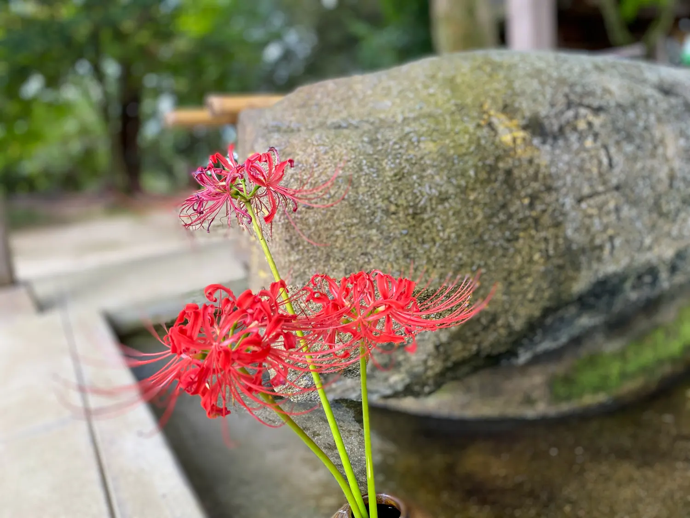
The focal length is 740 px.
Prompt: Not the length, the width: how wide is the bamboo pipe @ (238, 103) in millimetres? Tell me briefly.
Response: 42 mm

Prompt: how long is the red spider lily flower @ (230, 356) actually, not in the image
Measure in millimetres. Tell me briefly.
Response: Approximately 179 mm.

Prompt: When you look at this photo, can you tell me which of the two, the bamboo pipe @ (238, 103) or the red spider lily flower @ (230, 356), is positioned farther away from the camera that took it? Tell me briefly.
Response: Farther: the bamboo pipe

